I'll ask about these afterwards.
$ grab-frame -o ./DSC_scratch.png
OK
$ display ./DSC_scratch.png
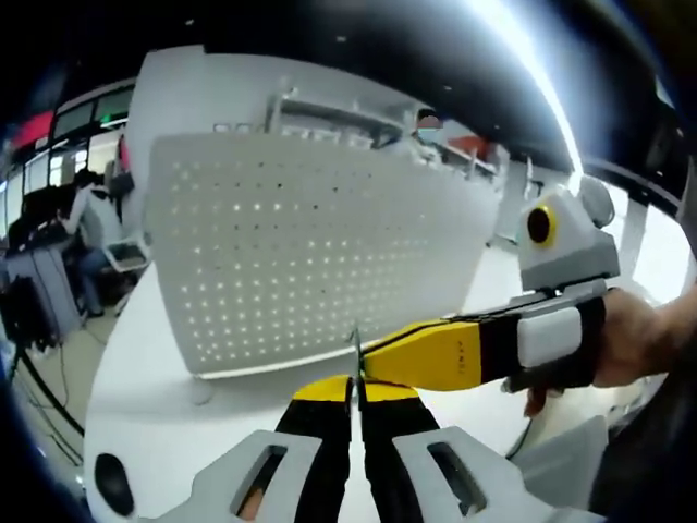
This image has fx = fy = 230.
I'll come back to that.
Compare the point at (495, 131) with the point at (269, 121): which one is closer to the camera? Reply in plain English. The point at (495, 131) and the point at (269, 121) differ in depth, and the closer of them is the point at (269, 121).
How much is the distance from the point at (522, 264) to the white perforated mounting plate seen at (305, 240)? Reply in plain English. Taking depth into account, the point at (522, 264) and the white perforated mounting plate seen at (305, 240) are 26cm apart.
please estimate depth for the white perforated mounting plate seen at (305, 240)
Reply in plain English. The estimated depth of the white perforated mounting plate seen at (305, 240) from the camera is 31cm.
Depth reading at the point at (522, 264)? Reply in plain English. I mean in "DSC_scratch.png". The depth of the point at (522, 264) is 13cm.
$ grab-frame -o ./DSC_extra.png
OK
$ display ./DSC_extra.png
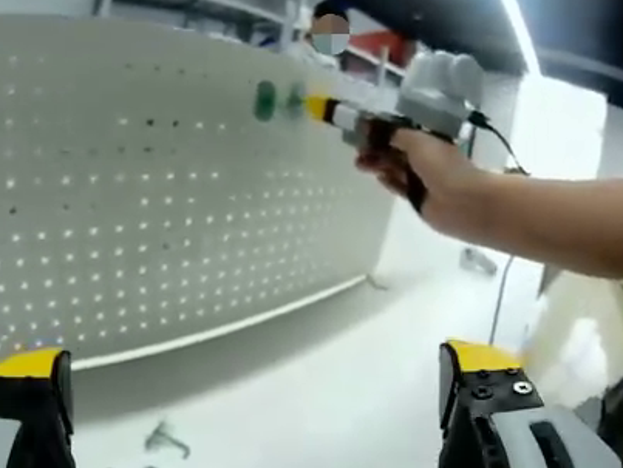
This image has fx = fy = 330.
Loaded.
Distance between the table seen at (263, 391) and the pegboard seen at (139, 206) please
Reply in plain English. In the real scene, the table seen at (263, 391) and the pegboard seen at (139, 206) are separated by 26cm, point to point.
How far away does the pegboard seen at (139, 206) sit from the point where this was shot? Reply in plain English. The pegboard seen at (139, 206) sits 28cm from the camera.
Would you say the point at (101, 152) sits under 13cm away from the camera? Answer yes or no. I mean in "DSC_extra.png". no
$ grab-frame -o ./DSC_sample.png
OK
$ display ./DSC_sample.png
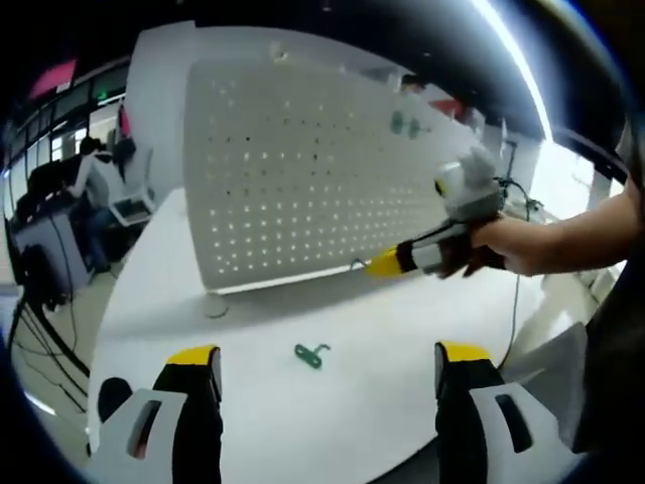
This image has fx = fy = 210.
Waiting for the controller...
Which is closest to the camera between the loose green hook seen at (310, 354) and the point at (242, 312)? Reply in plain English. Looking at the loose green hook seen at (310, 354) and the point at (242, 312), what sits nearer the lens is the loose green hook seen at (310, 354).
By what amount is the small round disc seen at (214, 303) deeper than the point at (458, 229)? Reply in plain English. The extra depth of the small round disc seen at (214, 303) over the point at (458, 229) is 13cm.
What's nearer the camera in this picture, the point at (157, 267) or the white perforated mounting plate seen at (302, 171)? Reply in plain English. Depth-wise, of the point at (157, 267) and the white perforated mounting plate seen at (302, 171), the nearer is the white perforated mounting plate seen at (302, 171).
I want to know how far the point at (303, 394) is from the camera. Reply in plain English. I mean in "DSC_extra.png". Along the camera's viewing axis, the point at (303, 394) is 37cm out.
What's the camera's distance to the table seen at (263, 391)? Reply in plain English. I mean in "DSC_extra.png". Measured from the camera, the table seen at (263, 391) is 36cm away.
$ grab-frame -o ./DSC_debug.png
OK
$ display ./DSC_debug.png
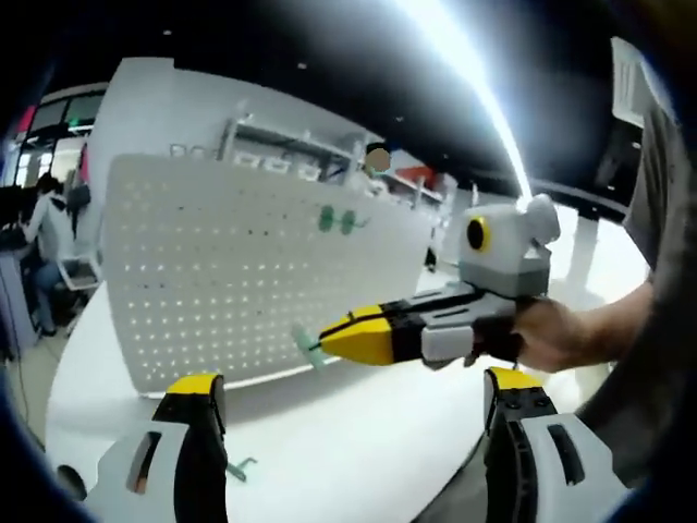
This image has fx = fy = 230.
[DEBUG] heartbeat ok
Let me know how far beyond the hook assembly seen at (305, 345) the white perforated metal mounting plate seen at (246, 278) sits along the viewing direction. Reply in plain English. Taking the hook assembly seen at (305, 345) as the reference, the white perforated metal mounting plate seen at (246, 278) is farther away by 17cm.
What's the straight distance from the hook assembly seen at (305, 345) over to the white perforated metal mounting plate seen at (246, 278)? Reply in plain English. The straight-line distance between the hook assembly seen at (305, 345) and the white perforated metal mounting plate seen at (246, 278) is 21cm.
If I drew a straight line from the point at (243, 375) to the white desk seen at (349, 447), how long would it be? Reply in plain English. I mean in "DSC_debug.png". The estimated distance from the white desk seen at (349, 447) to the point at (243, 375) is 22cm.
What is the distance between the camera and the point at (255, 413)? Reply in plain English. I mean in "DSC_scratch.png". The camera sees the point at (255, 413) at a depth of 28cm.
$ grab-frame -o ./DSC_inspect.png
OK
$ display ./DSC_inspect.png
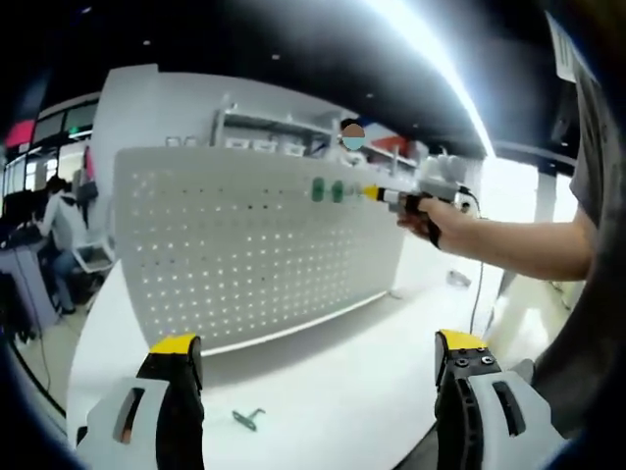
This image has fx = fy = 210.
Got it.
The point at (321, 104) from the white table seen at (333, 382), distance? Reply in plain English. The segment joining the point at (321, 104) and the white table seen at (333, 382) has a length of 359cm.
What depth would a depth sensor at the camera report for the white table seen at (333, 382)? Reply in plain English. The depth of the white table seen at (333, 382) is 31cm.
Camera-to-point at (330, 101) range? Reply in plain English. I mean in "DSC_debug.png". Along the camera's viewing axis, the point at (330, 101) is 256cm out.
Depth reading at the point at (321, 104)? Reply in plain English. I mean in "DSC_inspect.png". The depth at the point at (321, 104) is 296cm.
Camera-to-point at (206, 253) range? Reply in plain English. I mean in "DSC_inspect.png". Seen from the camera, the point at (206, 253) lies at a depth of 29cm.
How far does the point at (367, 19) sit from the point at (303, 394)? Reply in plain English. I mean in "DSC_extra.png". Measured in 3D, the distance from the point at (303, 394) to the point at (367, 19) is 447cm.
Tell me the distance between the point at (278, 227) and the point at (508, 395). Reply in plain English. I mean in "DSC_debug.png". The direct distance between the point at (278, 227) and the point at (508, 395) works out to 33cm.
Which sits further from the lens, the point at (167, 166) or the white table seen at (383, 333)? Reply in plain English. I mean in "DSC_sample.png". Between the white table seen at (383, 333) and the point at (167, 166), the one lying at greater depth is the point at (167, 166).
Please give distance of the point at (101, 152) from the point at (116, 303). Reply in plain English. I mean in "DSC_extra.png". From the point at (101, 152) to the point at (116, 303) it is 17cm.
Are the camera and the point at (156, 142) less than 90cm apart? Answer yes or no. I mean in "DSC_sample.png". no
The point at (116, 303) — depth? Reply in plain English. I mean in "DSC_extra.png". From the lens, the point at (116, 303) is about 30cm away.
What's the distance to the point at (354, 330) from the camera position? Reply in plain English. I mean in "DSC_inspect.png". The depth at the point at (354, 330) is 46cm.
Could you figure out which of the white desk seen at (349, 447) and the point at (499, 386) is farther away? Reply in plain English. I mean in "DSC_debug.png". Of the white desk seen at (349, 447) and the point at (499, 386), the one with the larger depth is the white desk seen at (349, 447).
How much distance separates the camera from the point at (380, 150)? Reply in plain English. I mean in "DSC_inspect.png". The point at (380, 150) lies at roughly 340cm from the camera.
